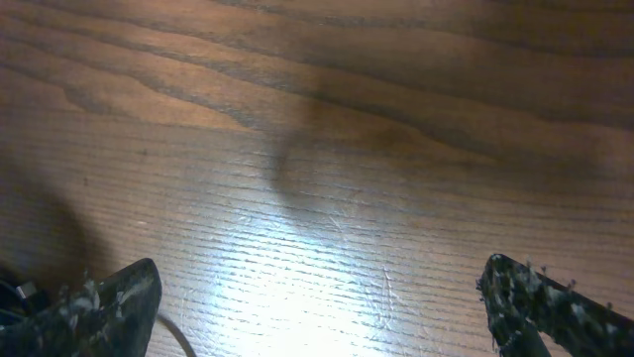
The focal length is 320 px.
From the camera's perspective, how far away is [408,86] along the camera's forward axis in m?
0.138

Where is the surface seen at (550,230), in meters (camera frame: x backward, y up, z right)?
(-0.134, -0.022, 0.099)

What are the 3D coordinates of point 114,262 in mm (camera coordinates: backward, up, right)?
(-171, -46, -107)

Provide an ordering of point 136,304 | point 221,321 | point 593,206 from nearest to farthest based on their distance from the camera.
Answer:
point 136,304, point 593,206, point 221,321

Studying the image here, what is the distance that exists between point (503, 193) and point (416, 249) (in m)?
0.044

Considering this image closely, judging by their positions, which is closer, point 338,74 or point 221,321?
point 338,74

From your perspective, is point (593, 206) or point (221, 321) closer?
point (593, 206)

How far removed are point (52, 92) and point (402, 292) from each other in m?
0.204

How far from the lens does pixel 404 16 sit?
0.136 m

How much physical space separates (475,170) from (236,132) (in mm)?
108

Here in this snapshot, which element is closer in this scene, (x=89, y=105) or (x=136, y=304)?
(x=136, y=304)

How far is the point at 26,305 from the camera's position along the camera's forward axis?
0.174 meters

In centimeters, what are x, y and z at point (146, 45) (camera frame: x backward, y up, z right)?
(-15.6, 6.5, -8.2)

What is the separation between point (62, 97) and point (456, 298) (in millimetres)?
219

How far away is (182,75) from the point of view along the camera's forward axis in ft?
0.507

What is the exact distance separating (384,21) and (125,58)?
0.126 meters

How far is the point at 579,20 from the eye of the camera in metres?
0.125

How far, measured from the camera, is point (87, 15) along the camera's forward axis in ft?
0.526

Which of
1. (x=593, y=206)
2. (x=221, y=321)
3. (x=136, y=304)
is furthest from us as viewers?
(x=221, y=321)

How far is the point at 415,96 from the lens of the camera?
138mm

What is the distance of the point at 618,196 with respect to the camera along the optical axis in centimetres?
12.9

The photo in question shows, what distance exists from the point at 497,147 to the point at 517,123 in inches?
0.48

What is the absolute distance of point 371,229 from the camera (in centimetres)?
14.6
